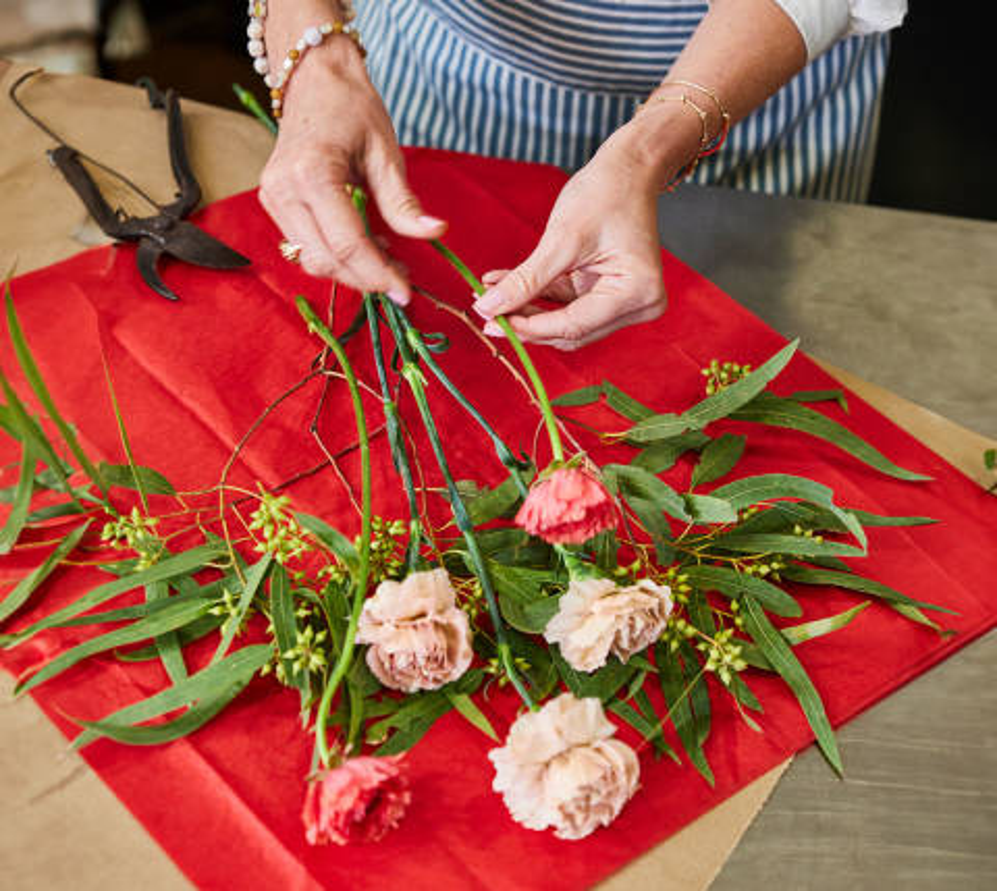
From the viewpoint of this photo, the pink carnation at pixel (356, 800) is 0.770 metres away.
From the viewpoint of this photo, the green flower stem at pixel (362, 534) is 0.861 metres away.
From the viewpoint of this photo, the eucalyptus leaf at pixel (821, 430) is 1.018 metres away.
